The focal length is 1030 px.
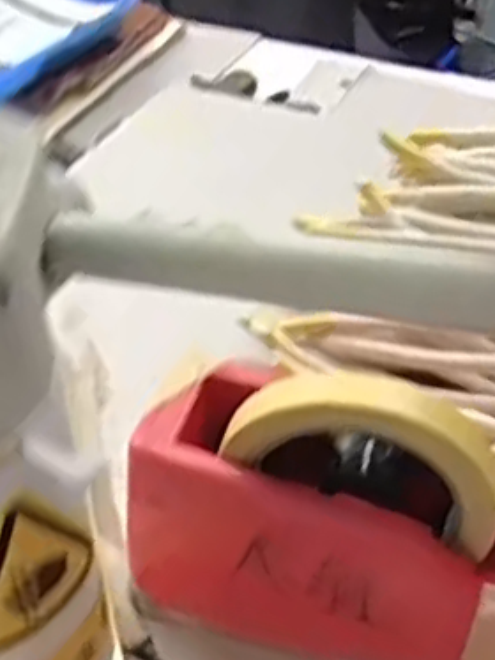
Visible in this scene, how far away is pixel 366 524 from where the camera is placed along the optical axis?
1.208ft

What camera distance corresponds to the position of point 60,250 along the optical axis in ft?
0.909

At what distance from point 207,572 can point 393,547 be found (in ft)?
0.246

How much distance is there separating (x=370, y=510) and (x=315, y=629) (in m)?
0.059

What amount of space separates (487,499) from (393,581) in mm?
46

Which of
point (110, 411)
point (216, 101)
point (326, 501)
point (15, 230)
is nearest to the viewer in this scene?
point (15, 230)

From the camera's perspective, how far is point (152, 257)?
0.263m

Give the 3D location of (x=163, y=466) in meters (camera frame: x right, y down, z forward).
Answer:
(-0.032, 0.051, 0.384)

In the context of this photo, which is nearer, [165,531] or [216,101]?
[165,531]

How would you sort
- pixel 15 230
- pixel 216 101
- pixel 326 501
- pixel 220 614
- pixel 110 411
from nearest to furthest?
1. pixel 15 230
2. pixel 326 501
3. pixel 220 614
4. pixel 110 411
5. pixel 216 101

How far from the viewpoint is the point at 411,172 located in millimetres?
590

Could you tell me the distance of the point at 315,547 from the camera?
375 millimetres

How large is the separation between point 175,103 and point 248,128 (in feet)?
0.186

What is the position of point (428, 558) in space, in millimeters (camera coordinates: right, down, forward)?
(65, 82, 368)

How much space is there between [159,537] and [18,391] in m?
0.223

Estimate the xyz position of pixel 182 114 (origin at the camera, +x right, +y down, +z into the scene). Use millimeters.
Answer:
(-48, -158, 783)

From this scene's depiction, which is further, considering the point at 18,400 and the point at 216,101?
the point at 216,101

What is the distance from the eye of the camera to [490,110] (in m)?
0.803

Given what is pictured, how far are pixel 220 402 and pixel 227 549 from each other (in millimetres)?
59

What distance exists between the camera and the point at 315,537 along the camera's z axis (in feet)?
1.227

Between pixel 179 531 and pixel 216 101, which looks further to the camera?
pixel 216 101

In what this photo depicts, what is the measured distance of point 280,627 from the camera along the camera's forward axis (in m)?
0.399

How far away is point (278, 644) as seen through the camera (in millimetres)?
407
